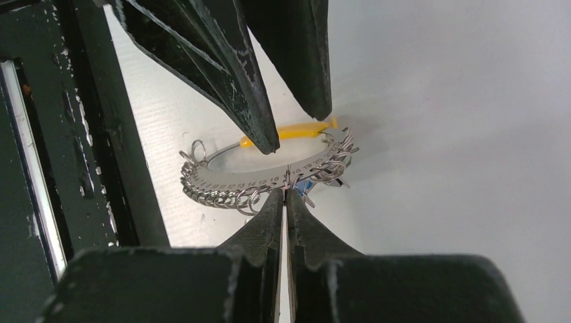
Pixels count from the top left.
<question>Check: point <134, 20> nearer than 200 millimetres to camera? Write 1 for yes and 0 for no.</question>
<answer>1</answer>
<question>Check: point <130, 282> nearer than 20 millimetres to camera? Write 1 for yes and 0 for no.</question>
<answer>0</answer>
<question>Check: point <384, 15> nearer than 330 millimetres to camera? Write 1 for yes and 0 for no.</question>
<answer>1</answer>
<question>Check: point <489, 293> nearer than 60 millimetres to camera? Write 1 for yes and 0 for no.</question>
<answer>1</answer>
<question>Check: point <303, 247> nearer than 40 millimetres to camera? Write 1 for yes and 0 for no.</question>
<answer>0</answer>
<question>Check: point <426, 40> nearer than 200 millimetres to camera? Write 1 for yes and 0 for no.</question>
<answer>0</answer>
